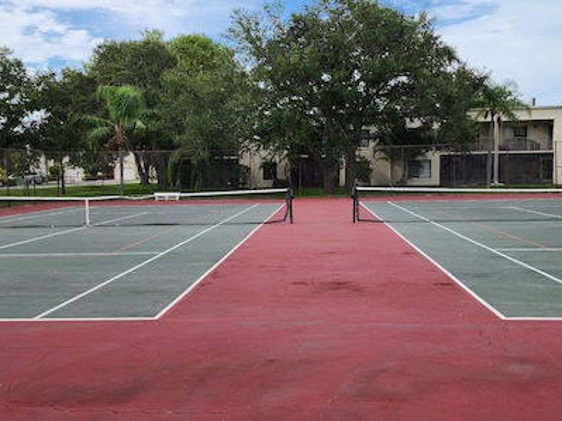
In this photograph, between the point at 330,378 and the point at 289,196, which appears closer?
the point at 330,378

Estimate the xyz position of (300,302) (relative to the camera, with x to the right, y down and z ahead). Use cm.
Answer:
(28, 128, 808)

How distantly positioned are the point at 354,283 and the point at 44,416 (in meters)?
5.81

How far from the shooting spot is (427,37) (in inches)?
1504

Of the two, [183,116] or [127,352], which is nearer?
[127,352]

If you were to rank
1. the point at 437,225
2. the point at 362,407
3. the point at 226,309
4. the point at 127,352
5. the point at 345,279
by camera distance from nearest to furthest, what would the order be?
the point at 362,407
the point at 127,352
the point at 226,309
the point at 345,279
the point at 437,225

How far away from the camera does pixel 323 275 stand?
1009cm

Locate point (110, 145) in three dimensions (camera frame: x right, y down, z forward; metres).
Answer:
(-13.65, -5.19, 46.13)

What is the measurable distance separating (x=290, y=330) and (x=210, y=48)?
59.0 m

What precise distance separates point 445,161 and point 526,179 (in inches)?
379

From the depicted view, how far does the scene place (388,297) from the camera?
27.2ft

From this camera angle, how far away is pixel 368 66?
35292 mm

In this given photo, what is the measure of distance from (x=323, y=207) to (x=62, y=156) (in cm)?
2012

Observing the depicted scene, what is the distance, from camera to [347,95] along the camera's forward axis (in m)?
36.1

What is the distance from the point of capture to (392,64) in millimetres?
35124

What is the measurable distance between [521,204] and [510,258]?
63.0 ft

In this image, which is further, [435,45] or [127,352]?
[435,45]

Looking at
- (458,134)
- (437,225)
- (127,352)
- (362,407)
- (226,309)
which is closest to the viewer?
(362,407)

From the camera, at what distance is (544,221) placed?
1956 cm

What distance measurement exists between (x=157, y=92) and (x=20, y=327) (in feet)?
137

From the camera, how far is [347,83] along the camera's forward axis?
121 ft

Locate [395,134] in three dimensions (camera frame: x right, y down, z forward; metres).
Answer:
(8.40, -5.60, 42.68)

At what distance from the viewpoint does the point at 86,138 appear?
147ft
